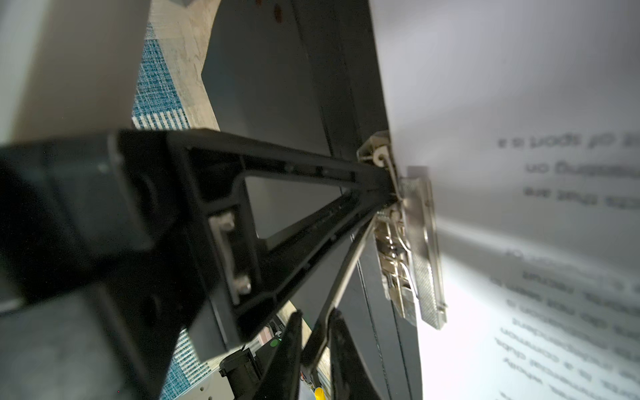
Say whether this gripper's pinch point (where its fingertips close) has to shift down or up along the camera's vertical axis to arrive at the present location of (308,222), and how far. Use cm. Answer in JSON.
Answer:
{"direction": "up", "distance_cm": 4.1}

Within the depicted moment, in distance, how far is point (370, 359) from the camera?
194 mm

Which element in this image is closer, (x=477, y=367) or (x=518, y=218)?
(x=518, y=218)

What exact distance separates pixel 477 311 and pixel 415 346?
0.06 m

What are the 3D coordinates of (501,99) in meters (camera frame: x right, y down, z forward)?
(0.048, -0.024, 0.059)

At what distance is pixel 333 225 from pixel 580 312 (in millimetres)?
76

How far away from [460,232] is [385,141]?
4.4cm

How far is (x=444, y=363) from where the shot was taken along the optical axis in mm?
119

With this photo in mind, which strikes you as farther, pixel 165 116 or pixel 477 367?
pixel 165 116

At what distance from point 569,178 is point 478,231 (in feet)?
0.09

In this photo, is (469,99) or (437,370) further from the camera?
(437,370)

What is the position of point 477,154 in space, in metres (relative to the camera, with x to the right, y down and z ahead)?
(0.049, -0.012, 0.069)

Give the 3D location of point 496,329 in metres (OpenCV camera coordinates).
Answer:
(0.069, 0.048, 0.087)

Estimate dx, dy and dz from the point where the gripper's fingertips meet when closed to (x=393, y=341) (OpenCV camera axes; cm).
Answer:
(5.4, 4.1, 5.9)

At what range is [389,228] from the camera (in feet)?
0.37

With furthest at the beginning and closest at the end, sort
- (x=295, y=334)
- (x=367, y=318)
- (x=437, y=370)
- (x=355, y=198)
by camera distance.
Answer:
(x=367, y=318), (x=437, y=370), (x=355, y=198), (x=295, y=334)

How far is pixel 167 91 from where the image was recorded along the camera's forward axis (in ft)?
1.78

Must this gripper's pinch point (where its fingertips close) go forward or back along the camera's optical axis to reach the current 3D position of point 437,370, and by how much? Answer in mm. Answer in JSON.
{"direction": "forward", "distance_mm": 31}

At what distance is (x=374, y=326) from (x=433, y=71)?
160 millimetres

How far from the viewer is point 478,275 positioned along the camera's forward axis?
0.09 m

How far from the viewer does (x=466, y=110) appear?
66 mm

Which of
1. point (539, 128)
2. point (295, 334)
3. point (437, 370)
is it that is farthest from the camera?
point (437, 370)

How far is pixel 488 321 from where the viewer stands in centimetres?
8.9

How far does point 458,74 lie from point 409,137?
0.082 ft

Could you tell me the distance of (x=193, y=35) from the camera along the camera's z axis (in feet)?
0.83

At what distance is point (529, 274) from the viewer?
0.07 m

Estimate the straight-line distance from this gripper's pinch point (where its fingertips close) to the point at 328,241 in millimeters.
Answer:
34
